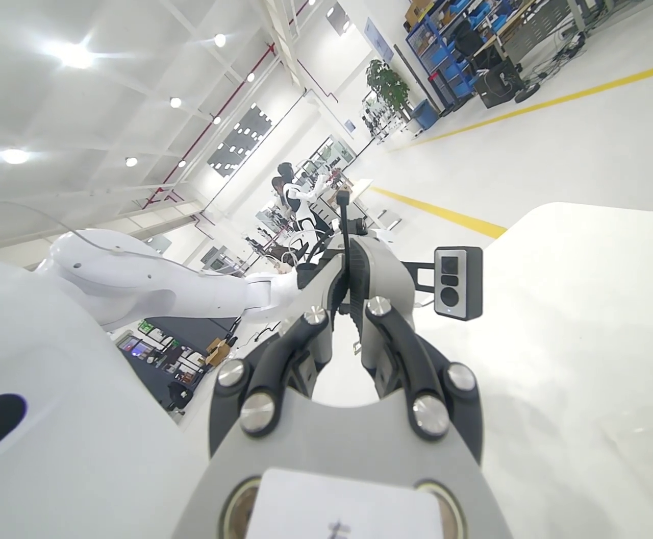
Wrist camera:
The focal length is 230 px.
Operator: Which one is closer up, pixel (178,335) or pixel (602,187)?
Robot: pixel (602,187)
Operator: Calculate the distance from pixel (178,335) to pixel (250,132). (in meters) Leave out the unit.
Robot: 5.34
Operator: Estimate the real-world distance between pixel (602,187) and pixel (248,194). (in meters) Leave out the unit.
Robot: 6.88
